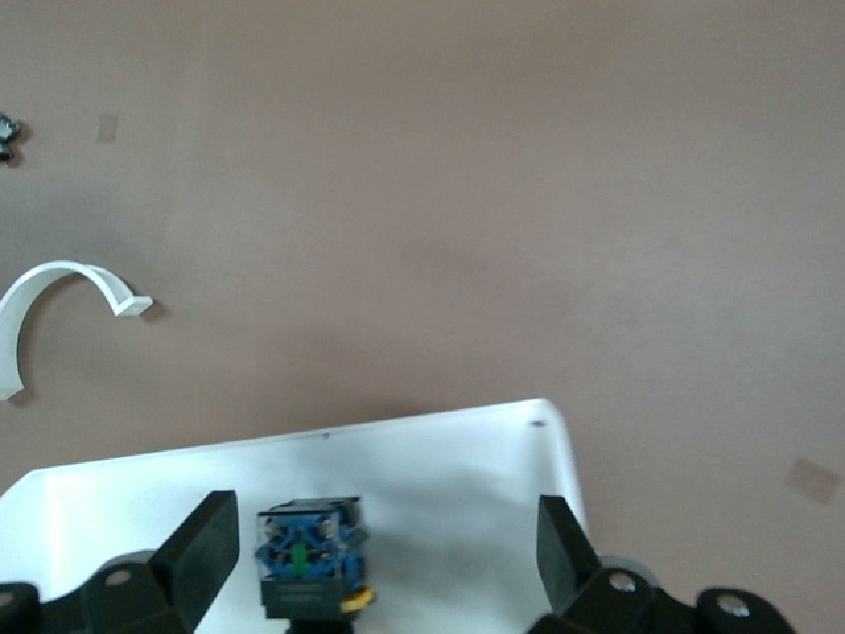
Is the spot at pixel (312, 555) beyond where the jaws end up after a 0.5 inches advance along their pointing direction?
Yes
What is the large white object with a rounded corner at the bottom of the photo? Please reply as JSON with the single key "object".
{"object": "white tray or bin"}
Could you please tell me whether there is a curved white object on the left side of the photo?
Yes, there is a curved white object on the left side.
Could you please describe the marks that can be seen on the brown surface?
It has a few small, faint, darker rectangular patches on it.
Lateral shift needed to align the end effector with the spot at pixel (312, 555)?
Left: 1.3 inches
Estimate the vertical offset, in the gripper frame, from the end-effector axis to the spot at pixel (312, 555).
Down: 1.3 inches
